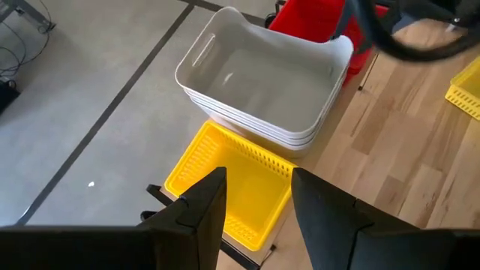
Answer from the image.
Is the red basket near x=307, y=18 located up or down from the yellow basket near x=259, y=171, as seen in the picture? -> up
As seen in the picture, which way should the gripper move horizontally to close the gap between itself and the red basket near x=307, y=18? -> right
